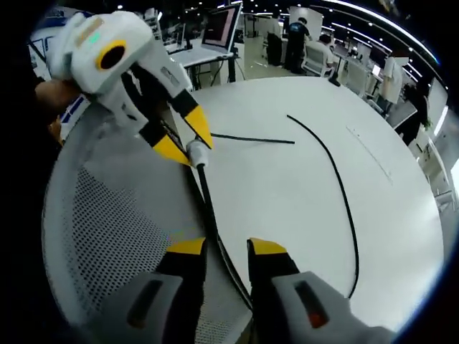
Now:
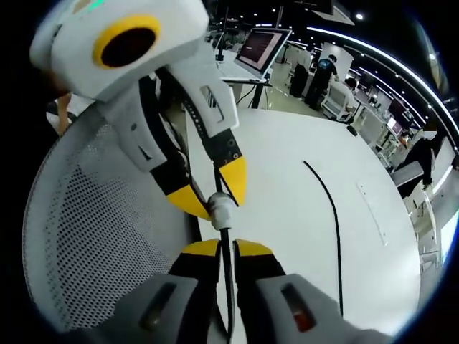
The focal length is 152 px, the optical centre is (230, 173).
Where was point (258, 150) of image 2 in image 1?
[240, 115]
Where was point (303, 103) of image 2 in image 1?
[283, 70]
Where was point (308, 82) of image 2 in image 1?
[284, 48]
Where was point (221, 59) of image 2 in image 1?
[190, 47]
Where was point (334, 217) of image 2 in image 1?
[329, 159]
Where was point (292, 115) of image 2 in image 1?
[269, 79]
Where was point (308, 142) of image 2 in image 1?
[289, 99]
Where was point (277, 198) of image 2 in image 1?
[267, 151]
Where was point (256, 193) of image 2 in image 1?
[245, 151]
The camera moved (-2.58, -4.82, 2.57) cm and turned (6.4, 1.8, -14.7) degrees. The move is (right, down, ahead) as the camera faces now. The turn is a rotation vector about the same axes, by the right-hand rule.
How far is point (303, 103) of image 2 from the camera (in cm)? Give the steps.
In image 1: (283, 70)
Lens distortion: too large to triangulate
Depth by eye ≈ 291.8 cm
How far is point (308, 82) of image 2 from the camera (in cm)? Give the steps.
In image 1: (284, 48)
Lens distortion: too large to triangulate
Depth by eye ≈ 270.7 cm
